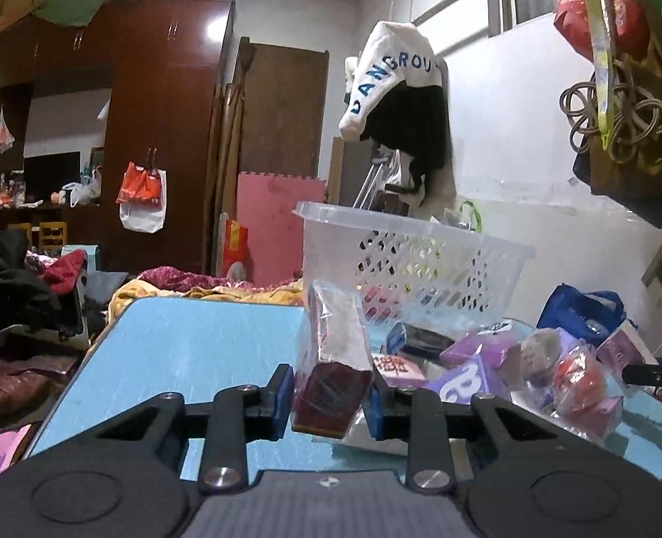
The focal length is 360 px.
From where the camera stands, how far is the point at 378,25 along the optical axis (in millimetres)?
1243

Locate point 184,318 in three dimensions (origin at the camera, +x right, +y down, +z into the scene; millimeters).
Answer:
(-152, 50, 342)

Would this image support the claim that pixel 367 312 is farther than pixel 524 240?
No

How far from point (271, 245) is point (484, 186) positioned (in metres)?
1.965

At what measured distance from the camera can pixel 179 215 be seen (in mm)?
2242

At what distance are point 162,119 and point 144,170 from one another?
0.378 meters

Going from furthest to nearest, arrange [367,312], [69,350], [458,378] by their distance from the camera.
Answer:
1. [69,350]
2. [367,312]
3. [458,378]

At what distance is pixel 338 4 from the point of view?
8.600 feet

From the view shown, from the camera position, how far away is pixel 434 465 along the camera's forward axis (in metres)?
0.062

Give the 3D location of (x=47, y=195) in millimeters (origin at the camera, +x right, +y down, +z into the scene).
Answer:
(-2219, -624, 2084)

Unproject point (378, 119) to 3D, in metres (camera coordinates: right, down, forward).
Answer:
(0.187, -0.591, 1.305)

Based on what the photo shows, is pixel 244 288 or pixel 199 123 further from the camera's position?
pixel 199 123

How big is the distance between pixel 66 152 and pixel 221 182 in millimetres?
1359

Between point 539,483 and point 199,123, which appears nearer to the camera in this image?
point 539,483

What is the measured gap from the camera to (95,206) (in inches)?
81.04

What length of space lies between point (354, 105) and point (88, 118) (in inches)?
93.65

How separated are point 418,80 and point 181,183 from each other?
64.51 inches

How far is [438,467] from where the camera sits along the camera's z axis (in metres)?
0.061

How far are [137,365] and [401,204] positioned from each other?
1.648 m

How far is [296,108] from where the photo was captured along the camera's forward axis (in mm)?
2778

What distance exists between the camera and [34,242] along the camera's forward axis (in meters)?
1.941

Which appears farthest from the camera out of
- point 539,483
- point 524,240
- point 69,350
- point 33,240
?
point 33,240

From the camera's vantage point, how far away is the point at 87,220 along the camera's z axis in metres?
2.057
